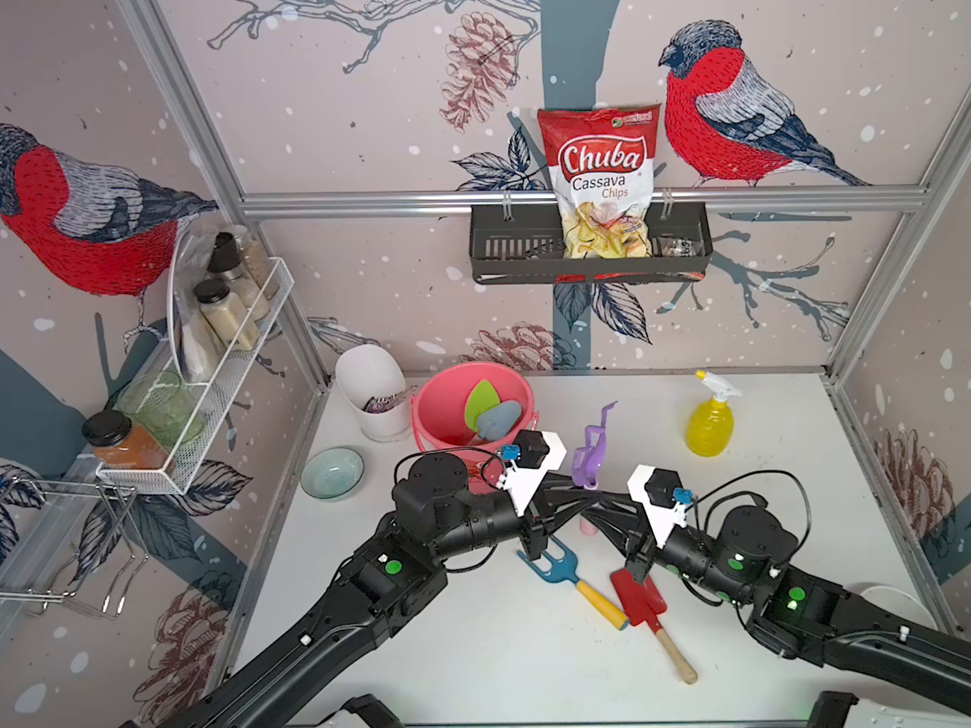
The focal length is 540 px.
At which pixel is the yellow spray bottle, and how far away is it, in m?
(711, 422), 1.021 m
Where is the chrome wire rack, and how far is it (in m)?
(40, 540), 0.568 m
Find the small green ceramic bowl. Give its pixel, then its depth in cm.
(325, 472), 102.9 cm
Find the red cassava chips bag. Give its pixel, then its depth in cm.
(600, 161), 81.5 cm
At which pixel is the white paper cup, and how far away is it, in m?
(371, 378), 1.050 m
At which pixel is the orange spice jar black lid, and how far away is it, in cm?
(114, 439), 59.8 cm
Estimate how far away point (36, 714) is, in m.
0.603
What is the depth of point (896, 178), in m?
0.950
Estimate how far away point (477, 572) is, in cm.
63.8
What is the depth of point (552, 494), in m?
0.595
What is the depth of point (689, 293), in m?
1.161
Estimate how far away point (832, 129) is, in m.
0.895
